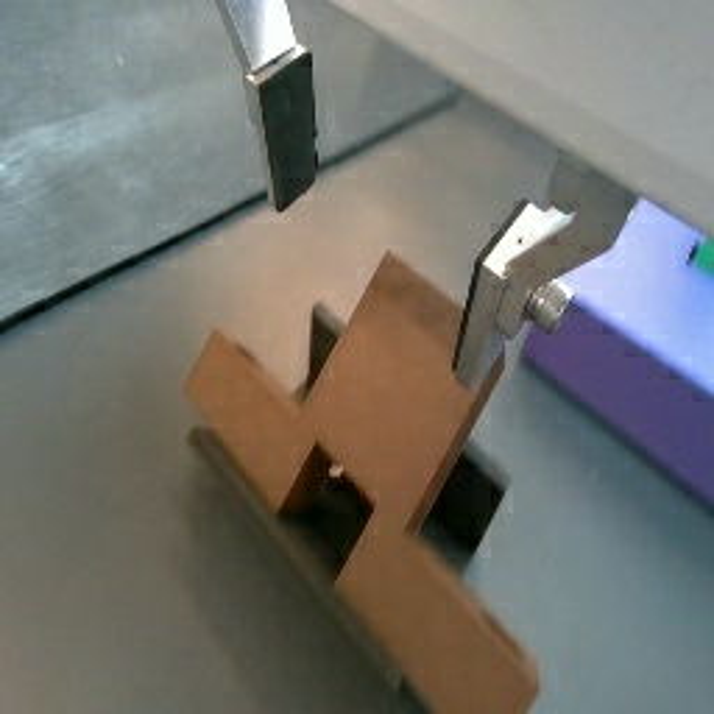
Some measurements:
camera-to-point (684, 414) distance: 24.5 cm
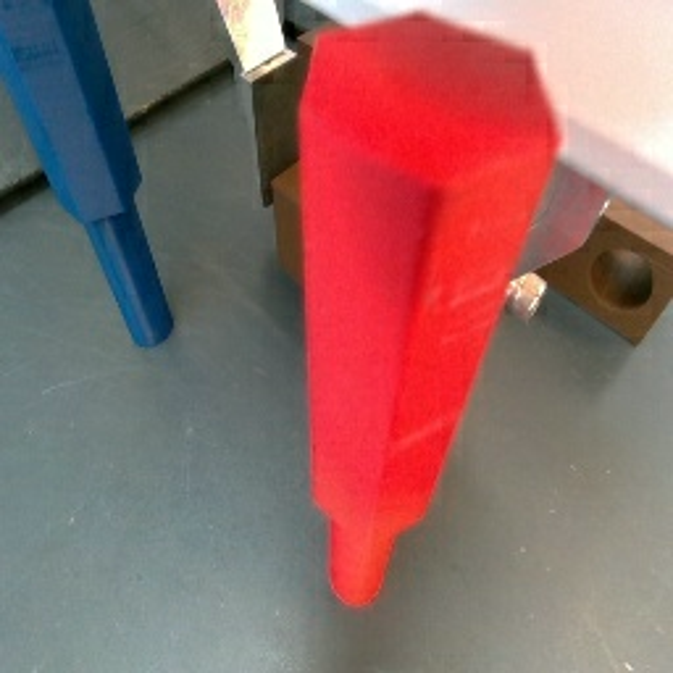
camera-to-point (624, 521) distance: 12.0 cm
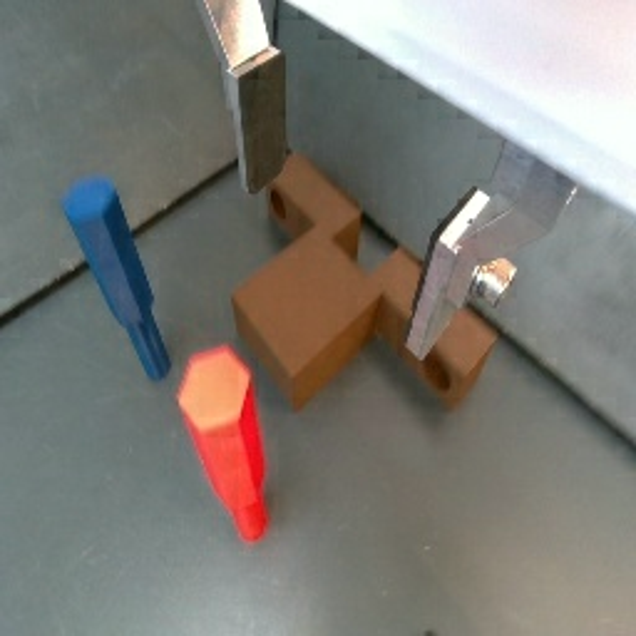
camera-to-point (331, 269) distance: 24.4 cm
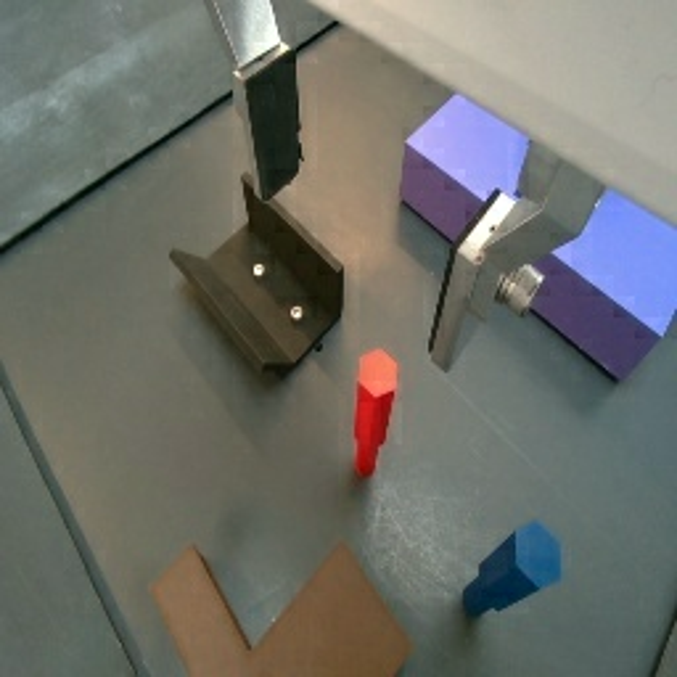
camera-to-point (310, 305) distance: 35.9 cm
